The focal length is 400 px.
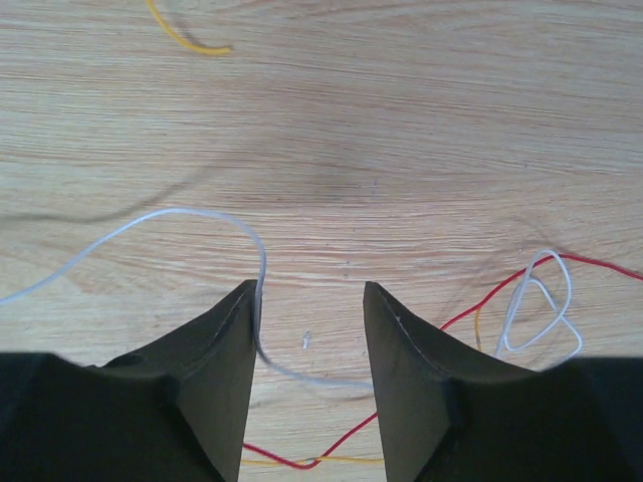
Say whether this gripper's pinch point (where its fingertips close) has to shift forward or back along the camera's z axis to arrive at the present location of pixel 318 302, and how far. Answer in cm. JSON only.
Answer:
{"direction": "forward", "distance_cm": 5.2}

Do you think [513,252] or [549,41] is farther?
[513,252]

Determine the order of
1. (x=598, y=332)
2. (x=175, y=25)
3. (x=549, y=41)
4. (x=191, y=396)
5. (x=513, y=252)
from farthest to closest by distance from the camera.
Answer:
(x=598, y=332) → (x=513, y=252) → (x=549, y=41) → (x=175, y=25) → (x=191, y=396)

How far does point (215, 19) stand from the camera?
6.39 inches

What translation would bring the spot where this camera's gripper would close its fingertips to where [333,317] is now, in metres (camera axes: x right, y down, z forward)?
(0.010, 0.020, 0.055)

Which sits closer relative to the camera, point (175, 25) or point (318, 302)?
point (175, 25)

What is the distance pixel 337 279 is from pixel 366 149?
2.57 inches

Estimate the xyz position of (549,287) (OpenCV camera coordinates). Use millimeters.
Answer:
(125, 25, 218)

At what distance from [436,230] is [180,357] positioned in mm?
154

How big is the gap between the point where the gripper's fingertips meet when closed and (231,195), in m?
0.06

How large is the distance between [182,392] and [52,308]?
158mm

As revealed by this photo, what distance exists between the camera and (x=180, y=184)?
0.581 feet

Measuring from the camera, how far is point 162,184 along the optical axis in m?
0.18

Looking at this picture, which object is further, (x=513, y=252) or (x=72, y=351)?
(x=513, y=252)

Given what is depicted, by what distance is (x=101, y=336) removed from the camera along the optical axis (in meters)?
0.19

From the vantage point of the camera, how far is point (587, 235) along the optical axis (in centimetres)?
21.3

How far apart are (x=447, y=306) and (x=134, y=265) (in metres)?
0.16

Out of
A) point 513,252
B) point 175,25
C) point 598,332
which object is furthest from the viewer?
point 598,332

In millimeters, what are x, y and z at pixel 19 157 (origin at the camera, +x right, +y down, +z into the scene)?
(-129, -37, 165)

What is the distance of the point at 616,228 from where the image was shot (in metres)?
0.21

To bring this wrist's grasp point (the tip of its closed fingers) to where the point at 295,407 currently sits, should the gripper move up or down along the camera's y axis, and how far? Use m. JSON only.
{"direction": "down", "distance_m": 0.071}

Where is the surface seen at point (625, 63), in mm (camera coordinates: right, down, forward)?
(148, -88, 192)

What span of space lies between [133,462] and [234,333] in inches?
1.85

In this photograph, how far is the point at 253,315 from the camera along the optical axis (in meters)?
0.13

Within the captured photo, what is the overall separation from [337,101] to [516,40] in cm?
8.9

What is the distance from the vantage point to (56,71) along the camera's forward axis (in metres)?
0.16

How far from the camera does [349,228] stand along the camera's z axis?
0.635 feet
